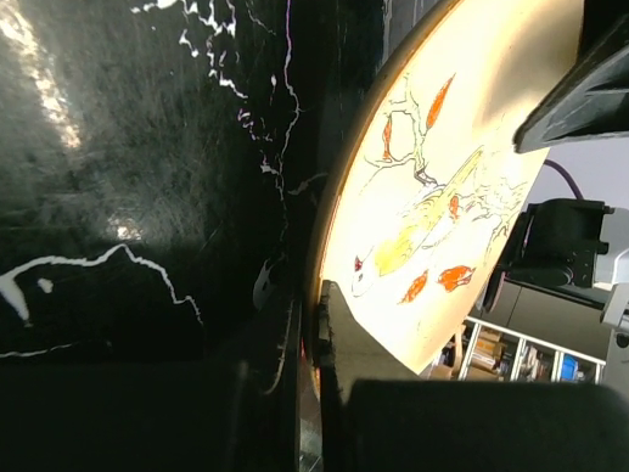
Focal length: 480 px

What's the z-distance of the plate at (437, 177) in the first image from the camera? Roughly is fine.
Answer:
209 millimetres
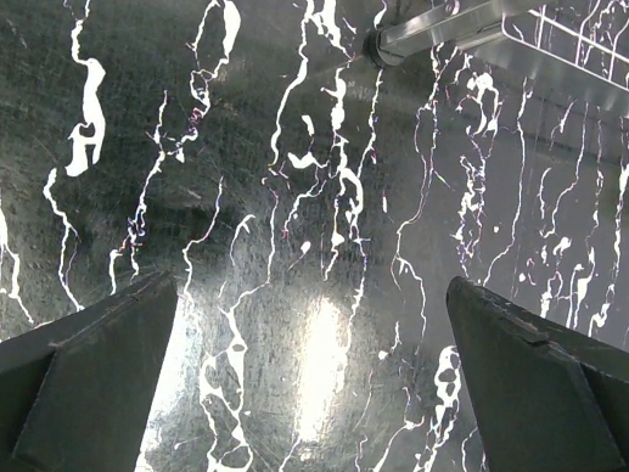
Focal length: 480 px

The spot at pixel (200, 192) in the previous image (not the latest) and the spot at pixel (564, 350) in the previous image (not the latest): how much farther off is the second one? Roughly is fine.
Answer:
3763 millimetres
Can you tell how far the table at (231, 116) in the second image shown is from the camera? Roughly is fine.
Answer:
242 millimetres
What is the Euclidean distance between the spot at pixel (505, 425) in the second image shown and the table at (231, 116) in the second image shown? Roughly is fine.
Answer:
190 millimetres
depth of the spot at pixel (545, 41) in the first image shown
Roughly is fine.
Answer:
201 millimetres
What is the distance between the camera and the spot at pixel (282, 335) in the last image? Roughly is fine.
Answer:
267 millimetres
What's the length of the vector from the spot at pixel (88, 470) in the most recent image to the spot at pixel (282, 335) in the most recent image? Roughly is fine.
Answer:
174 millimetres
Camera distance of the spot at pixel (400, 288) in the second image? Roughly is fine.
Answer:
305 millimetres
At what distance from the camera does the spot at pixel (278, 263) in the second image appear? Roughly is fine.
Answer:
262 millimetres
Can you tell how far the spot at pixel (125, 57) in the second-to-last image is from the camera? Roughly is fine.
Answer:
72 millimetres
